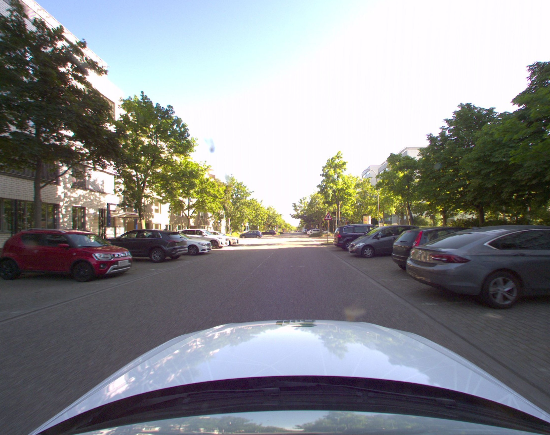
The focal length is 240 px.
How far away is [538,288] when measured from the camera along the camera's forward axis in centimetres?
400

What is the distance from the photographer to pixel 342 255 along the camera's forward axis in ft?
44.6

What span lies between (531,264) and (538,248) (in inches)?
13.7

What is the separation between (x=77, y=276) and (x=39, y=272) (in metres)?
1.34

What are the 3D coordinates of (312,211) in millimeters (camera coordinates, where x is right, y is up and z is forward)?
(7098, 1030, 44819)

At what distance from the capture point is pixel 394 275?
747 centimetres

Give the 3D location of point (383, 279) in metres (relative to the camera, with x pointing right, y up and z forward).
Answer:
(3.21, -1.80, 6.91)

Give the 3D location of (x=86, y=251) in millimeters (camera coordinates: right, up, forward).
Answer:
(-5871, -1064, 8074)

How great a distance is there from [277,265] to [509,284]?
7.41 m

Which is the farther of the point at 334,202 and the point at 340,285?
the point at 334,202

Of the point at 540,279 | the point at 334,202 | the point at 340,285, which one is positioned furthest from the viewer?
the point at 334,202

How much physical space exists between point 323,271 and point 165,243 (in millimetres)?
7916

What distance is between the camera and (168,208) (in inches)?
1182

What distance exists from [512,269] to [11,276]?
43.8 ft

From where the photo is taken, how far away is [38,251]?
8.18 m

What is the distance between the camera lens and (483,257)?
13.6ft

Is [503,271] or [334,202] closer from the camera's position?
[503,271]

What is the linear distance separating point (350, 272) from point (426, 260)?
3770 mm

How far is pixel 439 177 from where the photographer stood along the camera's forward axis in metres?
17.9

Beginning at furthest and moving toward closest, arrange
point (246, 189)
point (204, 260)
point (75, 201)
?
point (246, 189) > point (75, 201) > point (204, 260)

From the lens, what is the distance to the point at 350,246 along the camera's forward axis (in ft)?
42.1

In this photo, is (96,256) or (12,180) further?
(12,180)

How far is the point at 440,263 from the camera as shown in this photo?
4.41 m
